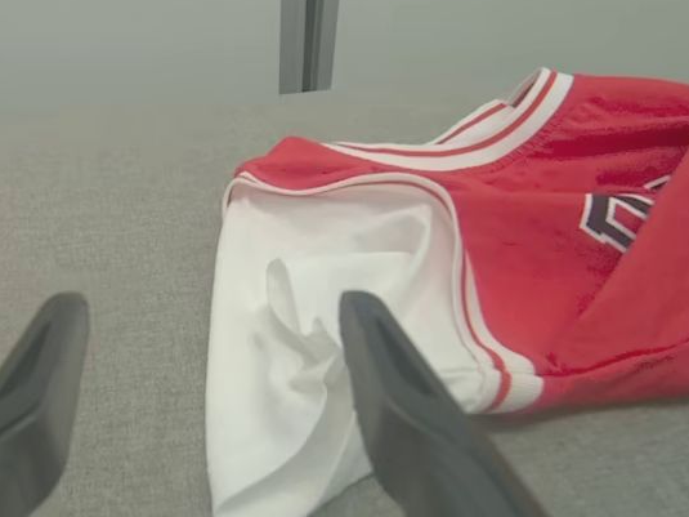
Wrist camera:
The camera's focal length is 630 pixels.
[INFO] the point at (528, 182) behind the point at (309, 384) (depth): 121 mm.
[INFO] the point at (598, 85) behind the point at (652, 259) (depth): 100 mm.
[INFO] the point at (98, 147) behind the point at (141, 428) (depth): 167 mm.
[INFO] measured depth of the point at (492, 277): 244 mm.
